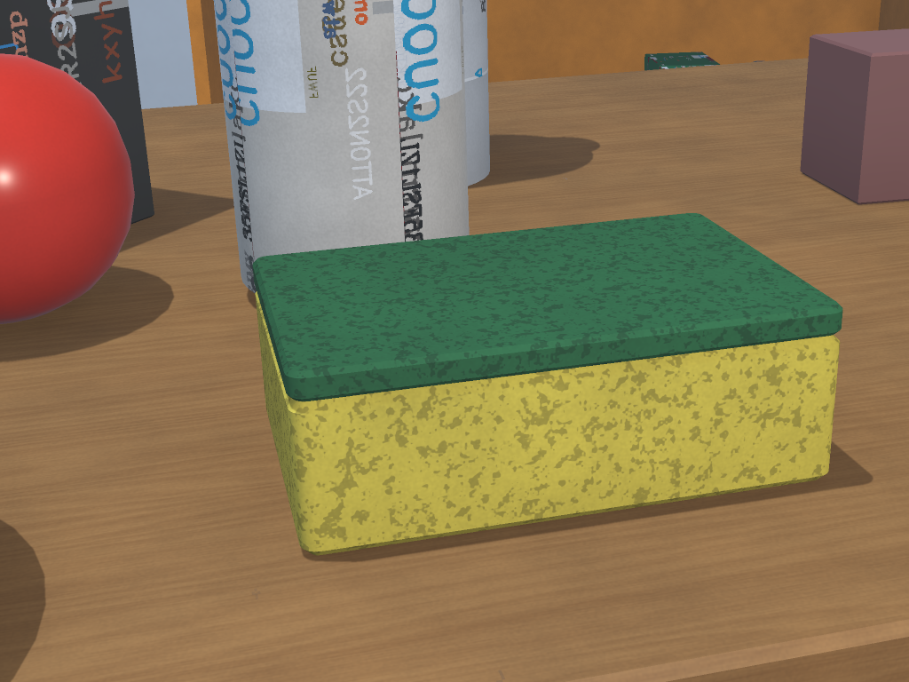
Depth of the sponge at (538, 376) from the viewer? In mm, please. 236mm
What distance is the point at (212, 68) from the camera at? In mm, please. 1455mm
Is the point at (556, 171) less than 400mm away from where the picture was taken? Yes or no? No
The point at (550, 502) is how far from the camera? In mm, please. 246mm
Need depth of the point at (662, 111) from the camera. In mm, please. 603mm
The point at (106, 51) and the point at (598, 399): which is further from the camera? The point at (106, 51)
Estimate the distance between the camera and the point at (366, 134). In mm, please. 332mm
